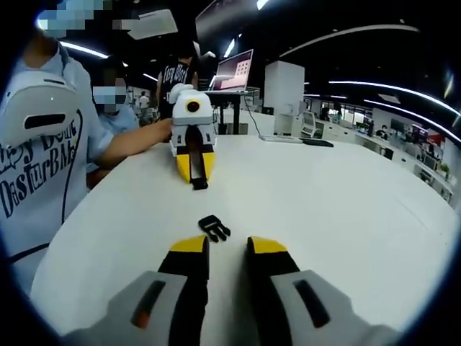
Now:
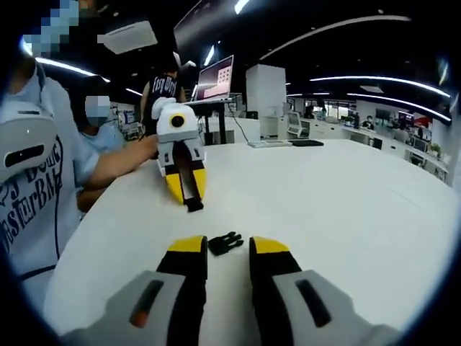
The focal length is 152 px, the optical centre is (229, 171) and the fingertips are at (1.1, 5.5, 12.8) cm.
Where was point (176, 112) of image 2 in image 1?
[192, 97]
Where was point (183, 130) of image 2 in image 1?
[197, 116]
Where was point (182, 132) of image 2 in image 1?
[196, 117]
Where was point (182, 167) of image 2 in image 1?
[193, 150]
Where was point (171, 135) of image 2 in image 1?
[185, 119]
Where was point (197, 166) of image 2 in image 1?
[206, 149]
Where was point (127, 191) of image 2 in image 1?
[137, 169]
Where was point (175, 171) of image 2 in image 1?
[186, 152]
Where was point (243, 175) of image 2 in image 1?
[251, 164]
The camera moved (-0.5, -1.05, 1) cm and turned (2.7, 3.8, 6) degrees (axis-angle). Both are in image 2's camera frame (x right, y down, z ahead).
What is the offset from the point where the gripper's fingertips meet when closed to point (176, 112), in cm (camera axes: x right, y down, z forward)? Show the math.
Match in image 1: (192, 97)
Lens distortion: too large to triangulate
Depth ≈ 22.5 cm
Right of the camera ≈ -8.9 cm
Down from the camera ≈ -9.8 cm
Offset = (right, down, depth) - fingertips = (-8.9, -9.8, 22.5) - (1.1, 5.5, 12.8) = (-10.0, -15.3, 9.7) cm
Would the fingertips close on that exact spot? no
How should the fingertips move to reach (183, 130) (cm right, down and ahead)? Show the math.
Match in image 1: (197, 116)
Lens distortion: small
Without the rotation = (197, 116) rotated by (-2.7, -3.8, -6) degrees = (182, 127)
Shift in y = 127 - 130 = -3 px, too small to triangulate
Depth ≈ 24.2 cm
Right of the camera ≈ -7.9 cm
Down from the camera ≈ -6.9 cm
Offset = (right, down, depth) - fingertips = (-7.9, -6.9, 24.2) - (1.1, 5.5, 12.8) = (-9.0, -12.4, 11.4) cm
Would the fingertips close on that exact spot? no
